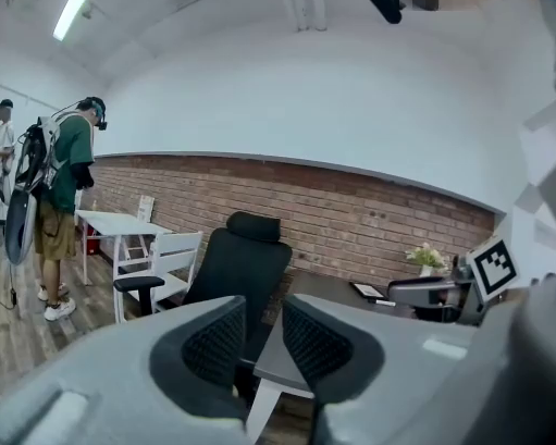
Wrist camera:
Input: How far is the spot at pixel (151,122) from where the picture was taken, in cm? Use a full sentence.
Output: Seen from the camera, the spot at pixel (151,122) lies at a depth of 125.8 centimetres.
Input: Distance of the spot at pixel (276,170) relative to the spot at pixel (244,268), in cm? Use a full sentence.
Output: A string stretched from the spot at pixel (244,268) to the spot at pixel (276,170) would measure 68.1 centimetres.
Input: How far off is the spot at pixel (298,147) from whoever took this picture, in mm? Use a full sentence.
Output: The spot at pixel (298,147) has a depth from the camera of 939 millimetres.
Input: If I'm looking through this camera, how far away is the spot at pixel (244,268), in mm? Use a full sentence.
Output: The depth of the spot at pixel (244,268) is 875 millimetres.
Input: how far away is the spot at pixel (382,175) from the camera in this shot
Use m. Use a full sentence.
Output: The distance from the camera to the spot at pixel (382,175) is 0.875 metres.
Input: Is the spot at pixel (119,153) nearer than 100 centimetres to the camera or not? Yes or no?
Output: No.
